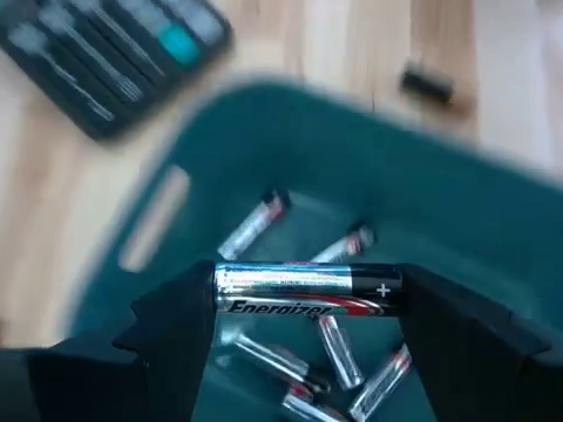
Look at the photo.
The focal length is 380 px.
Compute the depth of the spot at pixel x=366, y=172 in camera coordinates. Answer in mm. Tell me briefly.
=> From where the picture was taken, the spot at pixel x=366, y=172 is about 184 mm away.
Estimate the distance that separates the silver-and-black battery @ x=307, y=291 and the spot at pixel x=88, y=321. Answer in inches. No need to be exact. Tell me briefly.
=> The 3D distance between the silver-and-black battery @ x=307, y=291 and the spot at pixel x=88, y=321 comes to 4 in.
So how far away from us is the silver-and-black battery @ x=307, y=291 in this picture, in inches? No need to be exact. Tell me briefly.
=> Looking through the camera, the silver-and-black battery @ x=307, y=291 is about 4 in away.
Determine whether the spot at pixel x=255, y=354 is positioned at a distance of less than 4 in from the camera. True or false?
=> False.
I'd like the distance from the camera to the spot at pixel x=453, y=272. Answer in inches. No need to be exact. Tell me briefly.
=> Relative to the camera, the spot at pixel x=453, y=272 sits at a depth of 8 in.
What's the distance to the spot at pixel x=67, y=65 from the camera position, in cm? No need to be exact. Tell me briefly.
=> The spot at pixel x=67, y=65 has a depth from the camera of 23 cm.
